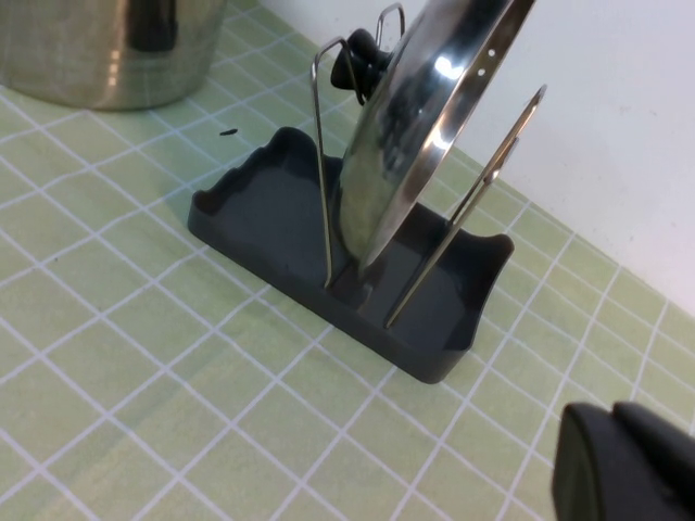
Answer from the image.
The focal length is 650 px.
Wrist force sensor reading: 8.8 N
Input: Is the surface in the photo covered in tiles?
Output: Yes, the surface is tiled.
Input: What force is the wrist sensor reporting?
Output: 8.8 N
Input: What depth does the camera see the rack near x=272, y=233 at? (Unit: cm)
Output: Depth: 46.3 centimetres.
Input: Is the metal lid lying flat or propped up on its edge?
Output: The lid is propped up on its edge.
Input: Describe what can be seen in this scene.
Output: A shiny metal lid with a black knob rests in a dark holder with wire supports on a pale green tiled surface. Part of a metal pot is visible at the upper left, and a plain white wall is behind. A dark, blurry gripper part shows at the lower right.
